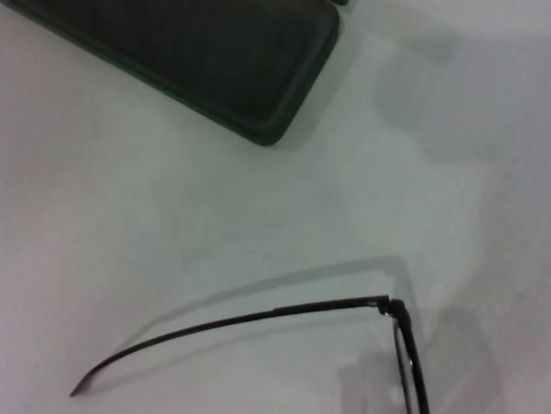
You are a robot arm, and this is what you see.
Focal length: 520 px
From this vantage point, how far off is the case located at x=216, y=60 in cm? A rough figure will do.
21 centimetres

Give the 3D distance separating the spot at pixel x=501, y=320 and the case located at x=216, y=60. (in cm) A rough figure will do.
15 centimetres

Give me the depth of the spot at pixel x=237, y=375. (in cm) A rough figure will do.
20 centimetres

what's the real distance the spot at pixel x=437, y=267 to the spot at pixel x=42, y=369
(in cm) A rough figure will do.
16 centimetres

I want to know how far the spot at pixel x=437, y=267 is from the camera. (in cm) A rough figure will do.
20 centimetres

